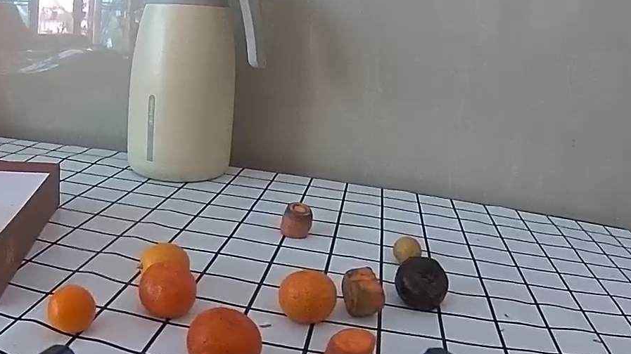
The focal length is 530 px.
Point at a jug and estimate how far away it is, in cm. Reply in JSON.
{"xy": [186, 74], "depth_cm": 58.8}
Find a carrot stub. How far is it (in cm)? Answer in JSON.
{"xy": [349, 353], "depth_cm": 29.3}
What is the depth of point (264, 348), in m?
0.326
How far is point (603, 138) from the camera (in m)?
0.606
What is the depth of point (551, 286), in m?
0.434
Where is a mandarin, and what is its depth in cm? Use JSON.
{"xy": [224, 341], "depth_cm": 28.2}
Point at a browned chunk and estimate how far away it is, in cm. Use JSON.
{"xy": [363, 292], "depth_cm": 35.6}
